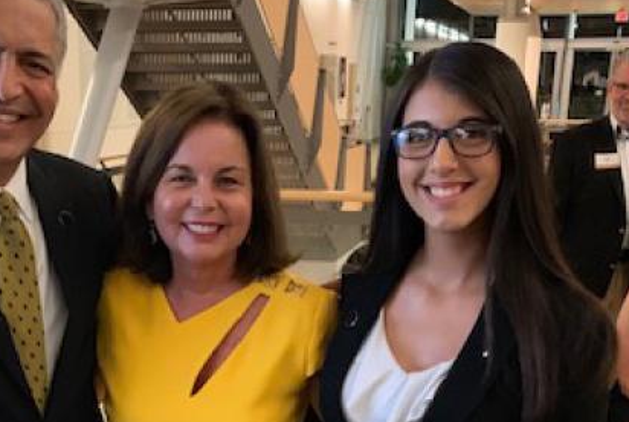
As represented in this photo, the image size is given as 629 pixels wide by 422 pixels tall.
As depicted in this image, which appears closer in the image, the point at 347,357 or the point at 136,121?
the point at 347,357

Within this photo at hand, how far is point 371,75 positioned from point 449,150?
58.8 feet

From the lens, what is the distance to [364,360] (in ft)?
4.28

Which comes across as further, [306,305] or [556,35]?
[556,35]

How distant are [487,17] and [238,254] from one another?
19031 mm

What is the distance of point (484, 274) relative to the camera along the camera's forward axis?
4.38 feet

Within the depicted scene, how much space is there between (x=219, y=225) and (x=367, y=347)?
1.23 ft

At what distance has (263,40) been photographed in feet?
16.1

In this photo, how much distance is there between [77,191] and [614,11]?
16.1 metres

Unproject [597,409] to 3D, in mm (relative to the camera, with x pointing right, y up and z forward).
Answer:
(468, -328, 1223)

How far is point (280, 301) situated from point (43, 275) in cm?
48

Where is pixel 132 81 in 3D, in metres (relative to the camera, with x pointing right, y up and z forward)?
(-1.59, 1.12, 5.81)

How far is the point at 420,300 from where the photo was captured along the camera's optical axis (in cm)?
135

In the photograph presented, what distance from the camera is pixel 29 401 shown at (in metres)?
1.21

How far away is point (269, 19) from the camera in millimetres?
4910

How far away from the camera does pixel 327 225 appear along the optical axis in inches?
187

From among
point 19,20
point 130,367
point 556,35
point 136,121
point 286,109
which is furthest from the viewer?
point 556,35

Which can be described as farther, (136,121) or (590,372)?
(136,121)

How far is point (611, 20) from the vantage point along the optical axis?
17.1 m

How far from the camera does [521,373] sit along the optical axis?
1.19 metres

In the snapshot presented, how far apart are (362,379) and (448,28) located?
2081cm

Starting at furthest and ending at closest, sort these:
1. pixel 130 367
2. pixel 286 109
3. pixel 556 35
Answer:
1. pixel 556 35
2. pixel 286 109
3. pixel 130 367

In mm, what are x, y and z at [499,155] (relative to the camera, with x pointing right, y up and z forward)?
(318, 98, 1233)
